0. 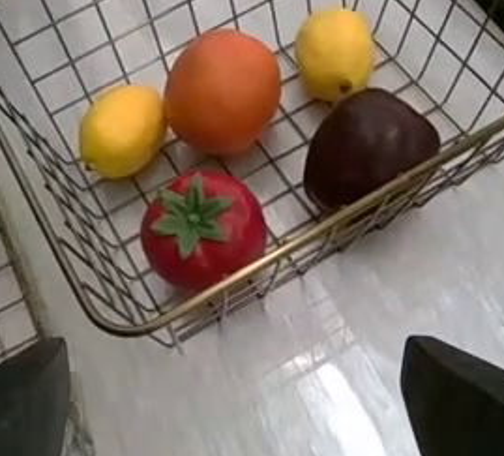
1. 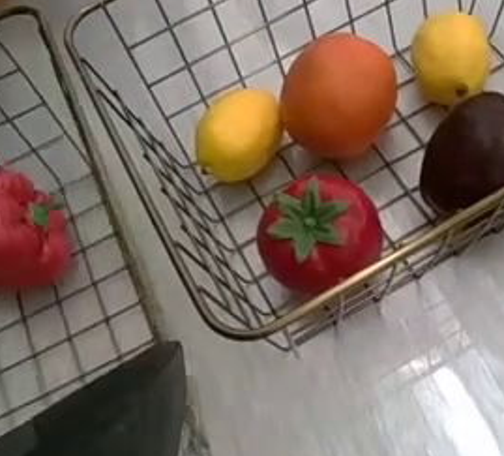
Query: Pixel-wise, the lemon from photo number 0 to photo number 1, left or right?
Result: Right
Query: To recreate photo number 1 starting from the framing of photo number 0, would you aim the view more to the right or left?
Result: Left
